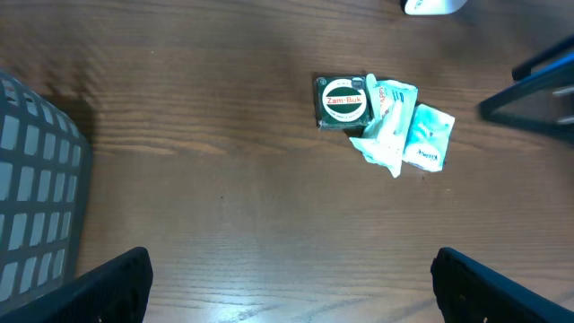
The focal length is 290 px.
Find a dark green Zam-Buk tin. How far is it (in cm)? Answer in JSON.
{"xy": [343, 110], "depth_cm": 36.1}
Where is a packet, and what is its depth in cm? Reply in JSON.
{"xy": [433, 122], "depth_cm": 36.5}
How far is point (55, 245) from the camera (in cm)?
28.0
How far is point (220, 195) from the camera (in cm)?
35.4
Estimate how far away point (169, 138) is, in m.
0.359
